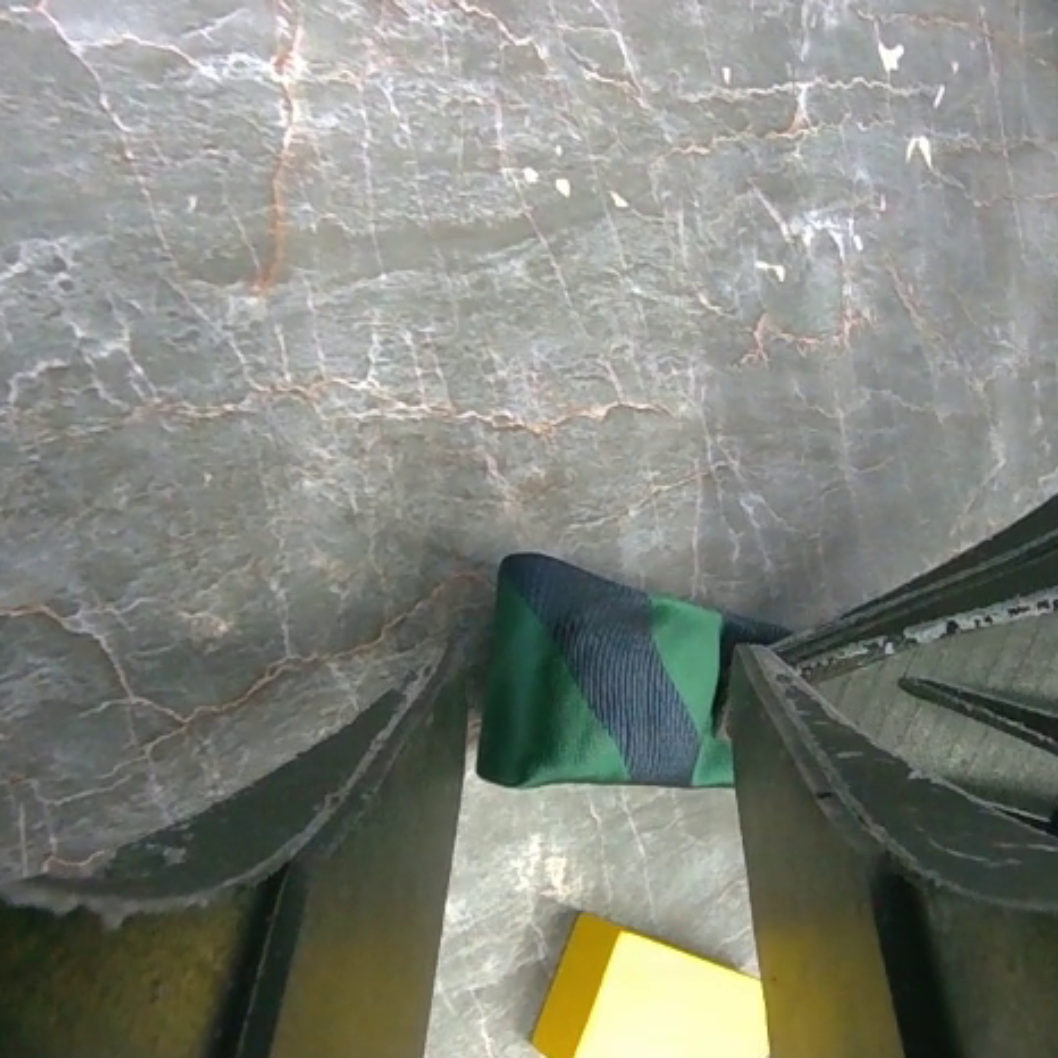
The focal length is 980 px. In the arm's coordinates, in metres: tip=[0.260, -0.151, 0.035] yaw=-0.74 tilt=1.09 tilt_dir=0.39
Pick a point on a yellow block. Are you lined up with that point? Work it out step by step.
Yellow block: pixel (652, 1022)
Going straight down, the gripper lands at: (572, 668)
Offset right in the image ≈ 0.028 m
Offset up in the image ≈ -0.066 m
Image right, in the arm's axes = (cos(yaw), sin(yaw)) = (cos(-0.74), sin(-0.74)) = (0.738, -0.674)
Image up, in the arm's axes = (-sin(yaw), cos(yaw)) = (0.674, 0.738)
Move = offset right × image right + offset up × image up = 0.028 × (0.738, -0.674) + (-0.066) × (0.674, 0.738) = (-0.024, -0.068) m
Goal = tip + move = (0.260, -0.151) + (-0.024, -0.068) = (0.236, -0.219) m
Length of the move = √((-0.024)² + (-0.068)²) = 0.072 m
Lined up (within 0.02 m)? 0.072 ≥ 0.02, so no
